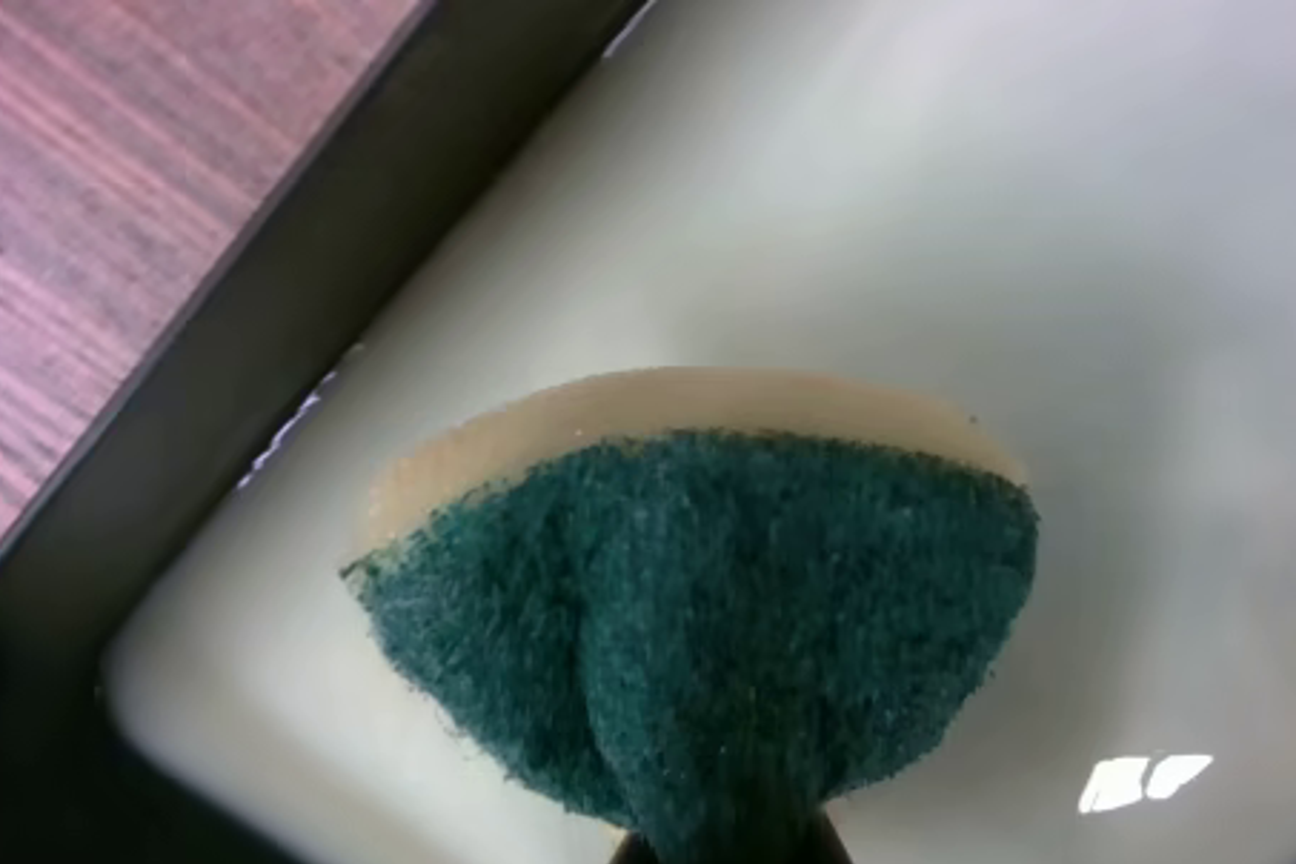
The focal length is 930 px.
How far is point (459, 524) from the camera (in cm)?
7.8
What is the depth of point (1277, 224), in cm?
12.3
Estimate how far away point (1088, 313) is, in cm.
12.6
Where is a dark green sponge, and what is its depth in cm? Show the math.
Location: (699, 616)
Opposite edges: (519, 779), (854, 444)
Span in pixels = sqrt((854 - 519)^2 + (779 - 444)^2) = 474 px
True span ≈ 4.2 cm
Distance = focal length * true span / span in pixels = 930 * 4.2 / 474 = 8.2 cm
